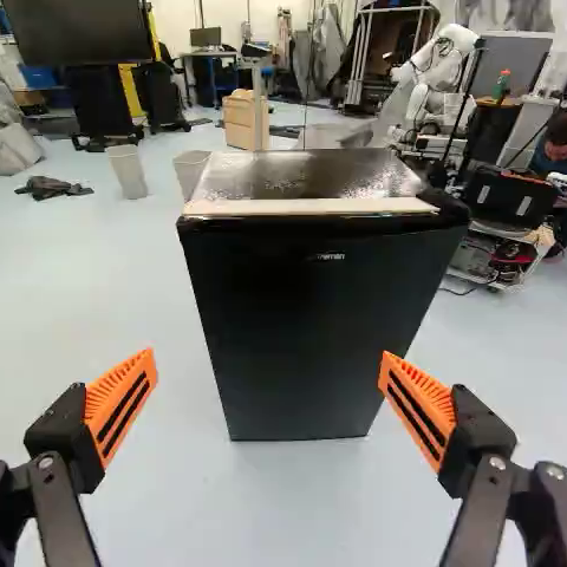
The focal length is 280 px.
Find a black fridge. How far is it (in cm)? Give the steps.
Pixel: (310, 313)
Endpoints: (196, 297), (436, 291)
Apparent size = sqrt((436 - 196)**2 + (297 - 291)**2) = 240 px
Actual size ~ 45.8 cm
Depth = focal length * actual size / apparent size = 280 * 45.8 / 240 = 53.4 cm
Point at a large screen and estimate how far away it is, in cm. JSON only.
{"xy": [80, 28], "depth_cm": 288.2}
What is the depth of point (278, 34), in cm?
650.8
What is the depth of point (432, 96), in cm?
218.6
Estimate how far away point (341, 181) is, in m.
0.57
